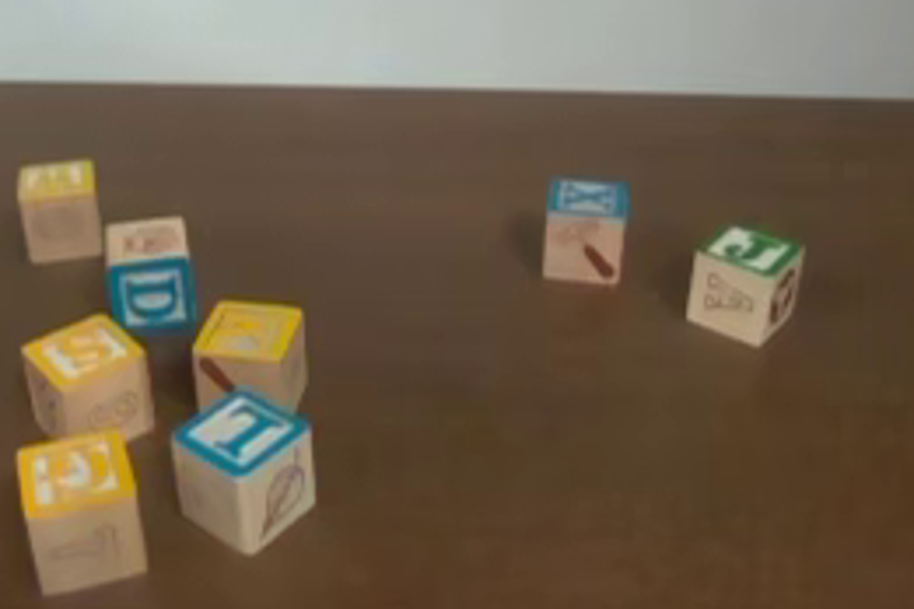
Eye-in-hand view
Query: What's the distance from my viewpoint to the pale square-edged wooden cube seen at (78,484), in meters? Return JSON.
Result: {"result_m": 0.314}
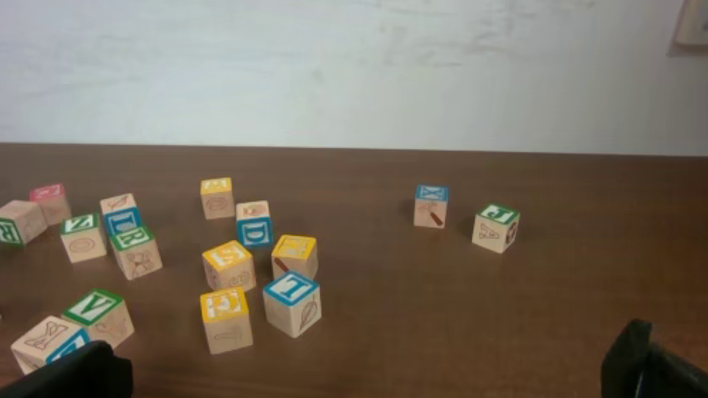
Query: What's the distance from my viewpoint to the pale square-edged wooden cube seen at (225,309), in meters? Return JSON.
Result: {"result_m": 0.315}
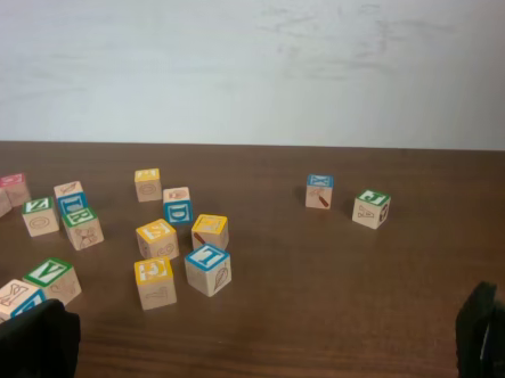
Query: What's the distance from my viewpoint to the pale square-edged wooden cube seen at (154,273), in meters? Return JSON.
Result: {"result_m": 0.315}
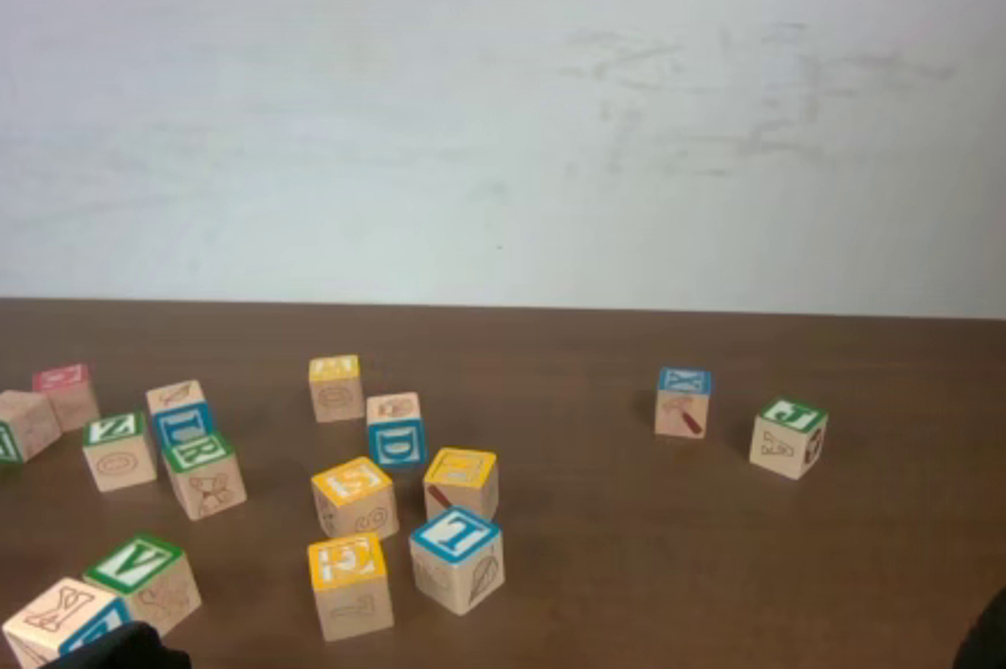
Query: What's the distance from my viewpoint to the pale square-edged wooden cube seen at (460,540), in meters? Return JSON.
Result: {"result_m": 0.330}
